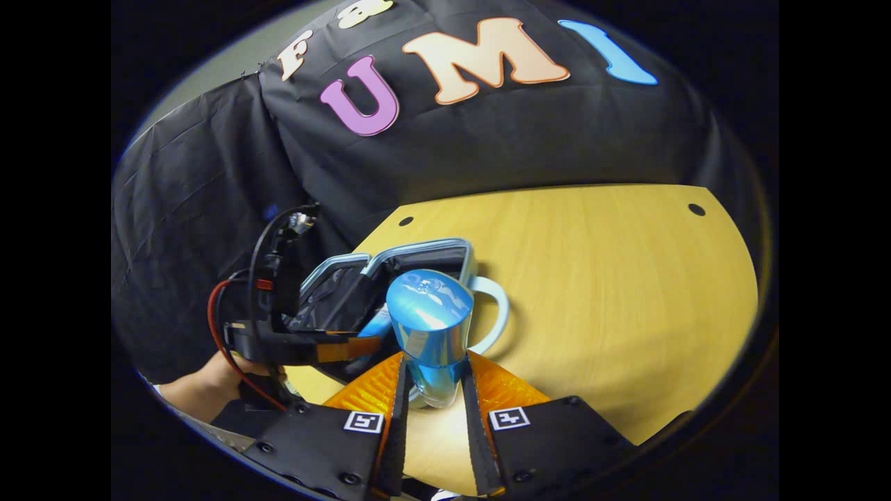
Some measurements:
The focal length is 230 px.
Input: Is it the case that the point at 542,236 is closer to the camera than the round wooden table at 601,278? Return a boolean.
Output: false
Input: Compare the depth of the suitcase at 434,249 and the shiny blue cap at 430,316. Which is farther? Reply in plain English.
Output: Probably the suitcase.
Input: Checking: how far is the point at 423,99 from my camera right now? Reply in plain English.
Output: It's 0.484 m away.
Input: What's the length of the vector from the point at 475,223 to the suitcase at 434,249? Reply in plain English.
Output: Estimated: 0.193 m.
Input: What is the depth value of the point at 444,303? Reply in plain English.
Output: Close to 0.083 m.
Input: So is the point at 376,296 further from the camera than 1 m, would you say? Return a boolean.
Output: false
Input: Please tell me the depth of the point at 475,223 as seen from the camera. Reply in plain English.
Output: Somewhere near 0.578 m.
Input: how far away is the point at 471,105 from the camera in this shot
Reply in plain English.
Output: Looks like 0.464 m.
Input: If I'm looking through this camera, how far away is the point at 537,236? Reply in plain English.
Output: Its depth is about 0.450 m.
